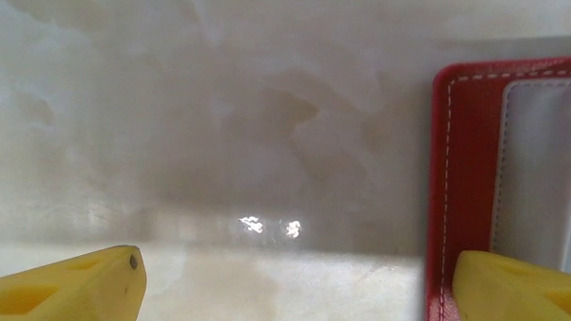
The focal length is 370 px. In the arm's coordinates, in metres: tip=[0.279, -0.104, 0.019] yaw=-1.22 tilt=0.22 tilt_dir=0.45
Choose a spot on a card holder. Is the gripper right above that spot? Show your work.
Card holder: at (467, 185)
Going straight down, the gripper lands at: (299, 247)
Error right in the image ≈ 0.042 m
Error up in the image ≈ 0.021 m
Image right, in the arm's axes = (cos(yaw), sin(yaw)) = (cos(-1.22), sin(-1.22)) = (0.344, -0.939)
Image up, in the arm's axes = (-sin(yaw), cos(yaw)) = (0.939, 0.344)
Move = error right × image right + error up × image up = 0.042 × (0.344, -0.939) + 0.021 × (0.939, 0.344) = (0.034, -0.032) m
Target = tip + move = (0.279, -0.104) + (0.034, -0.032) = (0.313, -0.136) m
Distance to move = √(0.034² + (-0.032)²) = 0.047 m
Lined up (within 0.02 m)? 0.047 ≥ 0.02, so no
